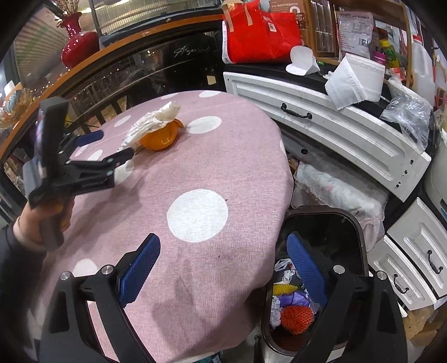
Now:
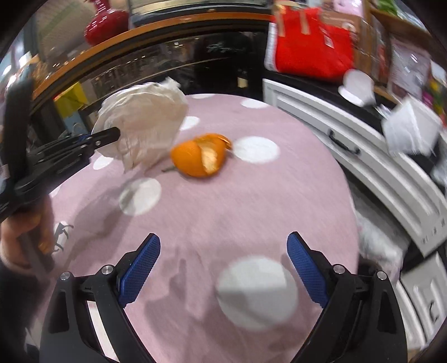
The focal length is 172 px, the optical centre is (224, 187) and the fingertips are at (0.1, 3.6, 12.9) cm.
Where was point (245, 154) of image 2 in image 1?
[194, 129]
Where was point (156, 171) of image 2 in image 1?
[134, 156]
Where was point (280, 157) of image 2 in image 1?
[221, 125]
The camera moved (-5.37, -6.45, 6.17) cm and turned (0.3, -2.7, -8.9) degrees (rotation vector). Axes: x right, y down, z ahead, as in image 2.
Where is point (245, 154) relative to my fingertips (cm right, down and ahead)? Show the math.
Same point in image 1: (194, 129)
Lens distortion: small
With the camera's turn undone = (194, 129) rotated by (-0.3, 2.7, 8.9) degrees = (211, 127)
Disparity in x = 211 − 245 = -34 px
Pixels from centre = 211 − 224 = -13 px
Depth = (focal length × move right − pixels from centre × move ahead) / disparity = (172 × (-5.37) − (-13) × 6.17) / (-34) = (-923.64 − (-80.21)) / (-34) = -843.43 / (-34) = 24.8 cm
Right of the camera = (x − centre x) × depth / focal length = (245 − 224) × 24.8 / 172 = 3.0 cm
Down from the camera = (y − centre y) × depth / focal length = (154 − 187) × 24.8 / 172 = -4.8 cm
From the fingertips = (right, down, depth) − fingertips = (3.0, -4.8, 24.8) − (0.1, 3.6, 12.9) = (2.9, -8.4, 11.9) cm
Between the fingers? no
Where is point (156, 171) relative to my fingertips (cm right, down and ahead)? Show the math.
Same point in image 1: (134, 156)
Lens distortion: too large to triangulate
Depth by eye ≈ 25.0 cm
Right of the camera ≈ -10.5 cm
Down from the camera ≈ -2.6 cm
From the fingertips = (right, down, depth) − fingertips = (-10.5, -2.6, 25.0) − (0.1, 3.6, 12.9) = (-10.6, -6.2, 12.1) cm
Between the fingers? no
